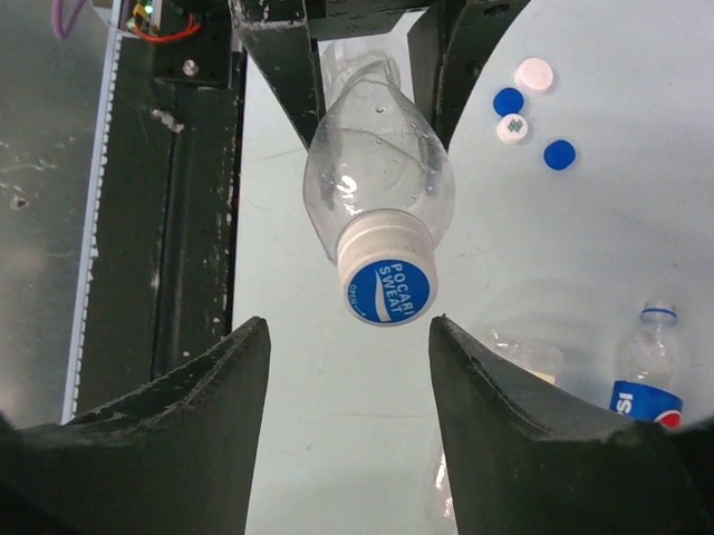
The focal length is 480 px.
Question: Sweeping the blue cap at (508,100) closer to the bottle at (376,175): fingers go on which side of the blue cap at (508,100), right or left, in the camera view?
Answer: right

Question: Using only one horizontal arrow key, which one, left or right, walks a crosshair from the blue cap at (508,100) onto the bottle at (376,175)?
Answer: left

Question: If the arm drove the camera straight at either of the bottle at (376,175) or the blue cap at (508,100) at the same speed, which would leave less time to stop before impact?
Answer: the bottle

